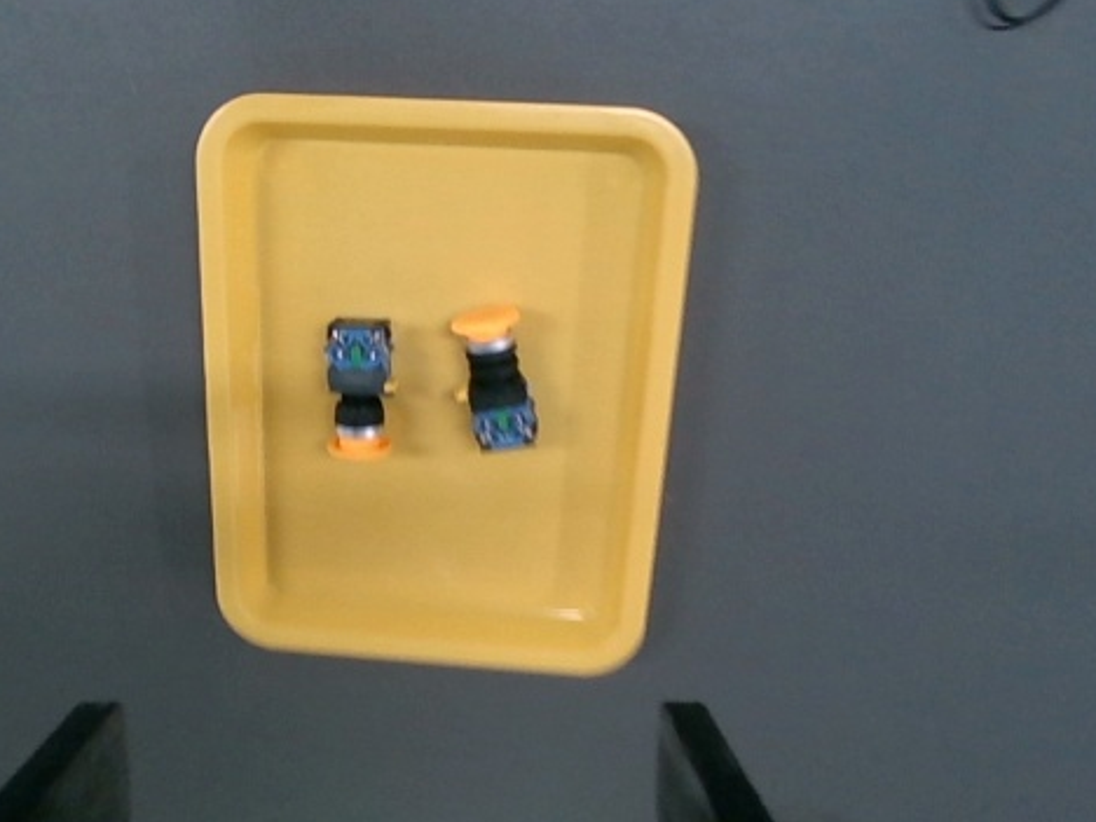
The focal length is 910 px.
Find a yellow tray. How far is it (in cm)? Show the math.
Location: (406, 211)
Endpoints: (421, 658), (450, 101)
Apparent size = sqrt((450 - 421)**2 + (658 - 101)**2) = 558 px
Physical size ~ 33.3 cm
Distance = focal length * physical size / apparent size = 910 * 33.3 / 558 = 54.3 cm
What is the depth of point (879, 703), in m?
0.576
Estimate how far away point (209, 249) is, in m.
0.500
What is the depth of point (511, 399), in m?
0.504
